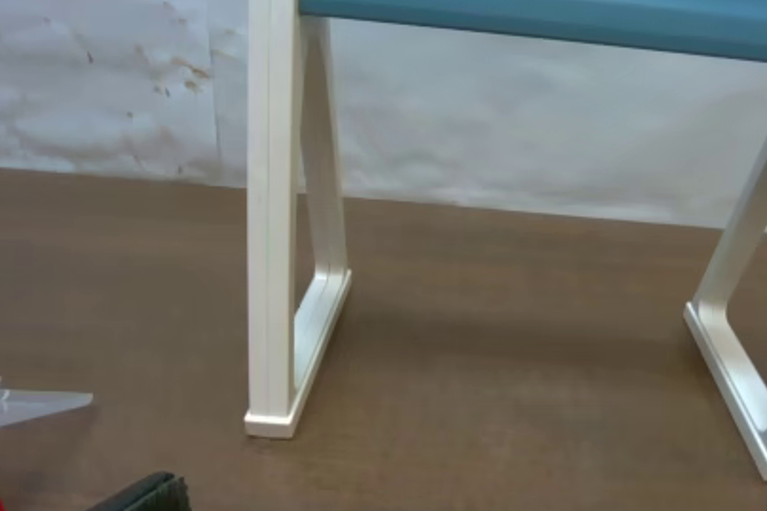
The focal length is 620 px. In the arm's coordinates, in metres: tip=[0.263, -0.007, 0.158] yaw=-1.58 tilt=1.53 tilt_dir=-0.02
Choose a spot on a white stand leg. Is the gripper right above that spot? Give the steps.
White stand leg: pixel (289, 335)
Spot straight below the gripper: below the image
Offset right in the image ≈ -0.090 m
Offset up in the image ≈ 0.194 m
Image right, in the arm's axes = (cos(yaw), sin(yaw)) = (cos(-1.58), sin(-1.58)) = (-0.009, -1.000)
Image up, in the arm's axes = (-sin(yaw), cos(yaw)) = (1.000, -0.009)
Move = offset right * image right + offset up * image up = -0.090 * (-0.009, -1.000) + 0.194 * (1.000, -0.009) = (0.195, 0.088) m
Target = tip + move = (0.263, -0.007) + (0.195, 0.088) = (0.458, 0.081) m
Distance to move = sqrt(0.195^2 + 0.088^2) = 0.214 m
Lined up (within 0.02 m)? 0.214 >= 0.02, so no
